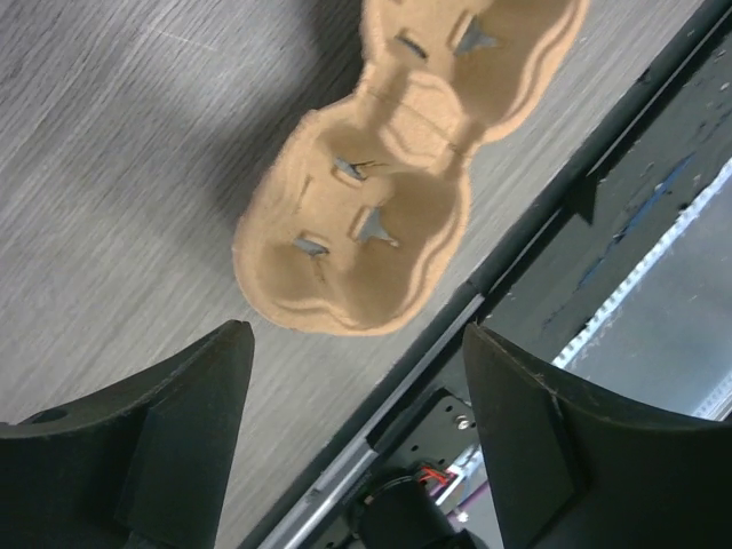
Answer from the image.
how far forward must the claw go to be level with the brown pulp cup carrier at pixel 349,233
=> Around 3.7 inches to go.
